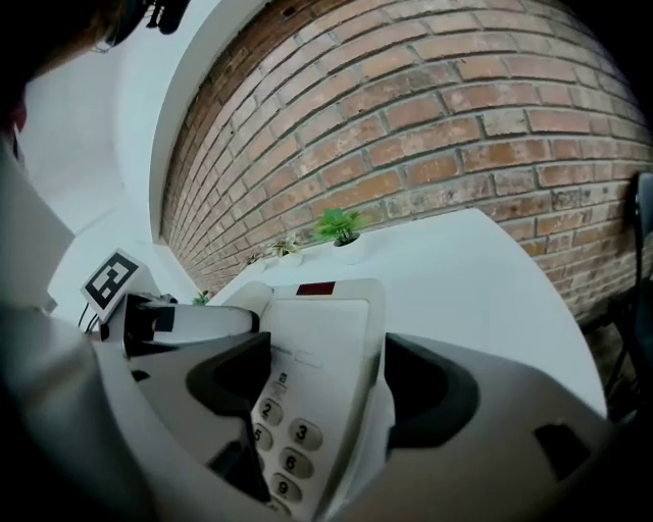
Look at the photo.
Between the spot at pixel [243, 249] and the spot at pixel [215, 355], the one closer to the camera is the spot at pixel [215, 355].
Between the spot at pixel [242, 349] and the spot at pixel [322, 118], the greater distance from the camera belongs to the spot at pixel [322, 118].
The actual distance between the spot at pixel [198, 241] and the spot at pixel [243, 249] is close to 19.8 in.
The spot at pixel [203, 161] has a depth from the camera of 17.7 in.
The 3D distance between the spot at pixel [322, 118] and the spot at pixel [203, 161] comes to 20.4 in.
